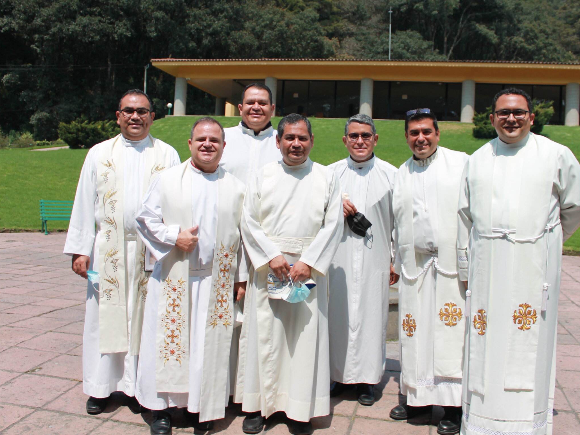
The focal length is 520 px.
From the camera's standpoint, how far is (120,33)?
35832mm

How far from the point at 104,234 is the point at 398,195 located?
84.9 inches

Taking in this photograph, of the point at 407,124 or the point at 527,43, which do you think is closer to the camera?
the point at 407,124

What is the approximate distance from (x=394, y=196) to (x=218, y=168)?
131cm

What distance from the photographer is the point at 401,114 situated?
3026 cm

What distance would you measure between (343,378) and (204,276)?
4.56ft

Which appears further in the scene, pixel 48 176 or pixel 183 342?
pixel 48 176

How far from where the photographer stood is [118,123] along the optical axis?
4.14 metres

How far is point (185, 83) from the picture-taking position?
1176 inches

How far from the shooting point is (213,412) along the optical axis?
3377 millimetres

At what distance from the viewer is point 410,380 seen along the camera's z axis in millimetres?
3625

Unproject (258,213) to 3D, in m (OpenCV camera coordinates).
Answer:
(-0.21, -0.03, 3.52)

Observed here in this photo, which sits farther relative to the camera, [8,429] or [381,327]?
[381,327]

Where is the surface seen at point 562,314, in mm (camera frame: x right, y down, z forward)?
(3530, 1252, 6634)

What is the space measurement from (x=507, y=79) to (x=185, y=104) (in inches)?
690

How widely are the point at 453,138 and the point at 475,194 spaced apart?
66.2 feet

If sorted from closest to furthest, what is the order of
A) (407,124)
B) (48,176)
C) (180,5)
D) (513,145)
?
1. (513,145)
2. (407,124)
3. (48,176)
4. (180,5)

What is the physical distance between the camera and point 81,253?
150 inches

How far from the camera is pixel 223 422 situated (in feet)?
11.7

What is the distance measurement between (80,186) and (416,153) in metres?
2.45

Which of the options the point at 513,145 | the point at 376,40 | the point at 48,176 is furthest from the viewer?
the point at 376,40

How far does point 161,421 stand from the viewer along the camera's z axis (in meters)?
3.37

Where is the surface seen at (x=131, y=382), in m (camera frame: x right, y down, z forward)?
(-1.11, 1.16, 3.72)
